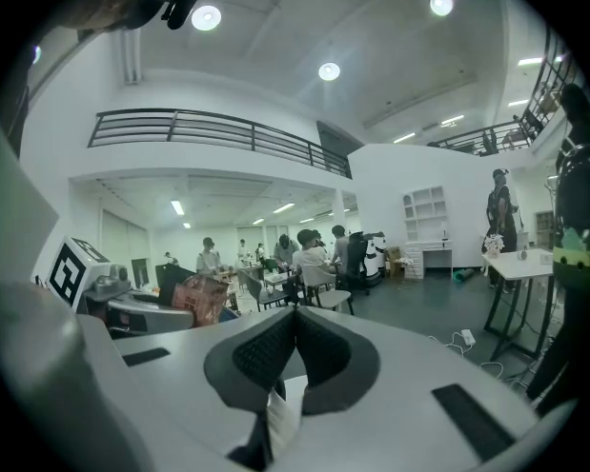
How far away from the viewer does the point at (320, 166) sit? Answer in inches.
160.6
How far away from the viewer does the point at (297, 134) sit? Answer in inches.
139.6
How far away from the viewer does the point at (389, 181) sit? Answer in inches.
132.7
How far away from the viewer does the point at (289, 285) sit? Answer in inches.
97.1
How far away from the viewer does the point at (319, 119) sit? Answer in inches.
160.1
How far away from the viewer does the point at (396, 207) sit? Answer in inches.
129.4
